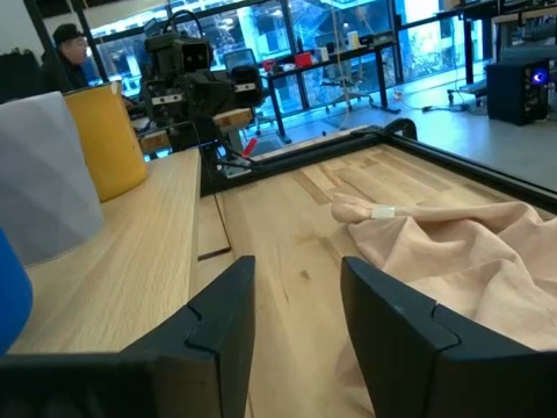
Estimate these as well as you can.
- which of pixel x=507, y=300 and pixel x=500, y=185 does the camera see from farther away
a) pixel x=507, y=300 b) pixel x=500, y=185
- b
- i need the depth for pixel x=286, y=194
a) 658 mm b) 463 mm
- a
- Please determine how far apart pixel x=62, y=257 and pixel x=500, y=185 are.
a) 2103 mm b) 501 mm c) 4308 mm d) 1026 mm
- b
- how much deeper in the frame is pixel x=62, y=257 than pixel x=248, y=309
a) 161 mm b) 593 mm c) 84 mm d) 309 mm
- a
